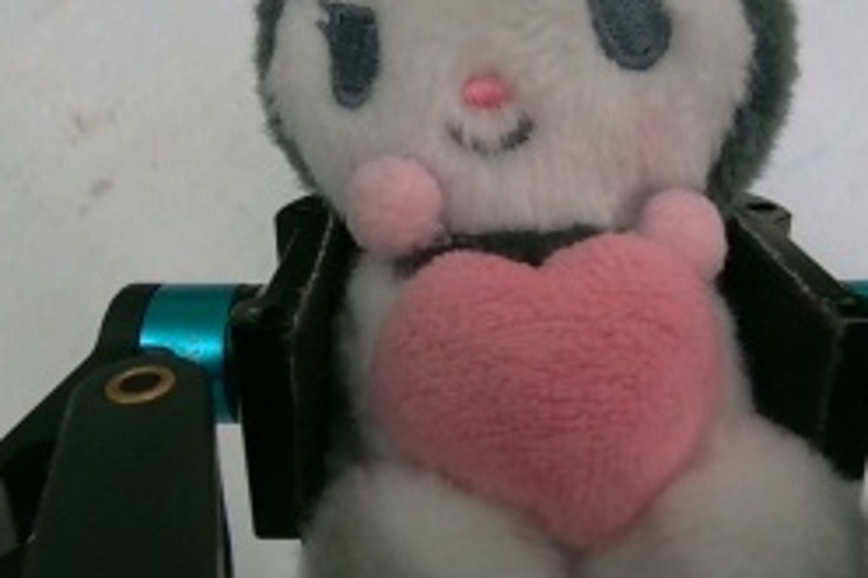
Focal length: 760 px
Prompt: With image rows numbered from the top starting at zero, is the row number of the toy smaller than that of the pink heart?
Response: yes

Prompt: Suppose the gripper picks items starting from the bottom of the frame and working up. Which of the toy or the pink heart does it pick first?
Response: the pink heart

